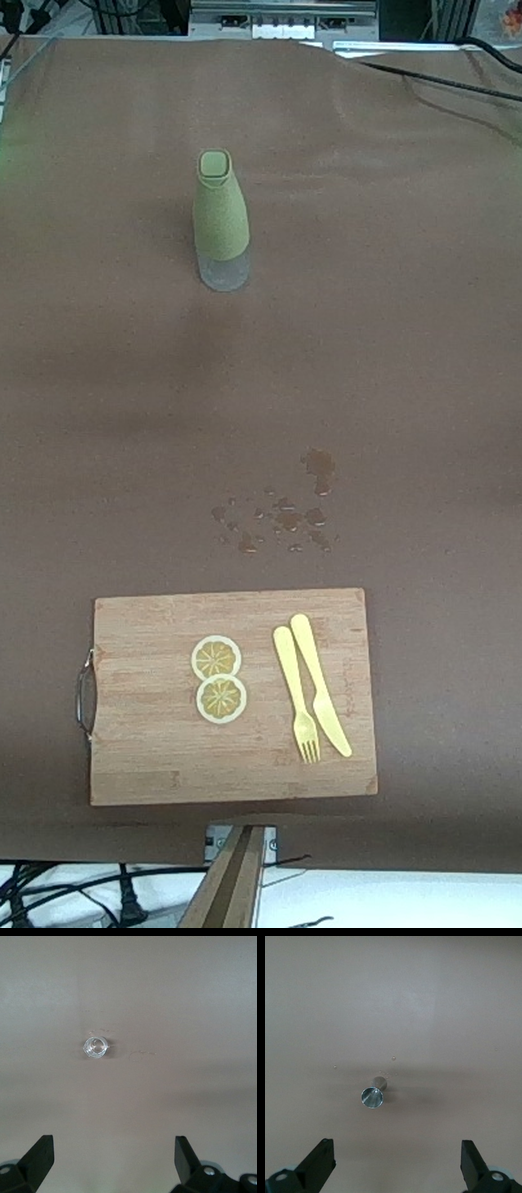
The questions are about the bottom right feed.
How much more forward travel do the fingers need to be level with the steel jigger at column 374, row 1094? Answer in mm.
About 309 mm.
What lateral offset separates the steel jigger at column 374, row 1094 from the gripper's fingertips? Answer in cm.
Around 7.3 cm to the left.
